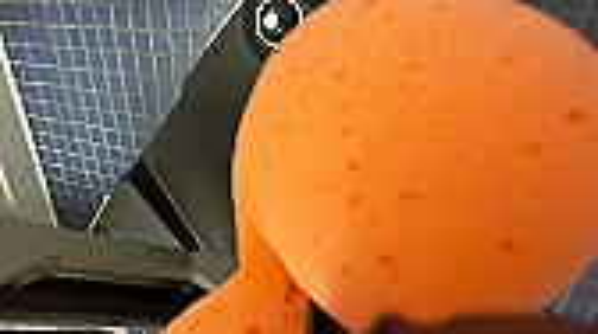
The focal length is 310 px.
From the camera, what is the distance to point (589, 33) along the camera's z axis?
0.45 metres

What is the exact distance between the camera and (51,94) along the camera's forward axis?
887mm

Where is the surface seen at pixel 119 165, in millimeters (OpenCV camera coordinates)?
(-498, -13, 901)

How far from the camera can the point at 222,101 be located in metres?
0.40

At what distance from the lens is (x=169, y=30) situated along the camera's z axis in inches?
26.63

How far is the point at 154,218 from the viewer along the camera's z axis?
1.705ft

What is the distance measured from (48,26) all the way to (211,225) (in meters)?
0.74

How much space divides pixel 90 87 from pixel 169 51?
0.963 feet

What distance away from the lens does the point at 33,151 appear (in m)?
1.01

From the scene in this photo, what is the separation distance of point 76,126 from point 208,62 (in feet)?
2.41

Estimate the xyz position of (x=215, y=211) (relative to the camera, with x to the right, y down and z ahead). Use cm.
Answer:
(-11.8, 6.6, 48.8)

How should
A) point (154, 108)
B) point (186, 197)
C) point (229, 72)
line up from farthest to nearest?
1. point (154, 108)
2. point (186, 197)
3. point (229, 72)

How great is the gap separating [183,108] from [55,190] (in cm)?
88.8

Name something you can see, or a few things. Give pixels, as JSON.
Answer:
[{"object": "orange sponge", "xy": [418, 161]}]

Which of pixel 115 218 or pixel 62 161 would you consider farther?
pixel 62 161

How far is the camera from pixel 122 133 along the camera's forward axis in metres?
0.85

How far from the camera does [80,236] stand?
29.8 cm

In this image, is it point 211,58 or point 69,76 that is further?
point 69,76
